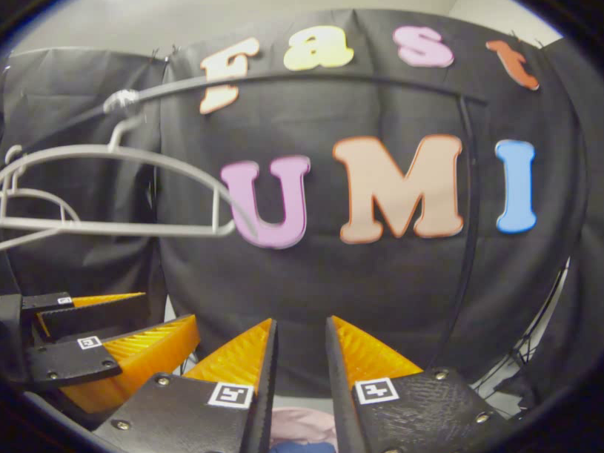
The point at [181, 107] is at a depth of 73.9 cm.
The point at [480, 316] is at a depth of 56.1 cm.
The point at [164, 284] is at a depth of 84.0 cm.
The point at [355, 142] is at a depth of 56.1 cm.
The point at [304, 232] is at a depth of 66.9 cm.
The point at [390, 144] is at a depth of 55.0 cm.
